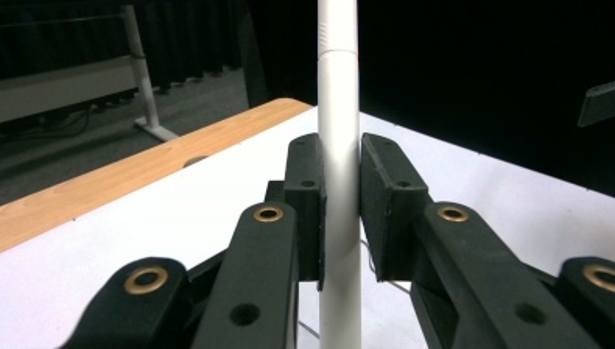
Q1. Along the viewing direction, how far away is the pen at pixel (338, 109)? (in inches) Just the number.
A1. 3.8

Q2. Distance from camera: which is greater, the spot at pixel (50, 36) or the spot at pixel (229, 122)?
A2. spot at pixel (50, 36)

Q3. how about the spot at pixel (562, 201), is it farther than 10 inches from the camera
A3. Yes

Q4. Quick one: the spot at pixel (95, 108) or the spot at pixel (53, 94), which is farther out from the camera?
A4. spot at pixel (95, 108)

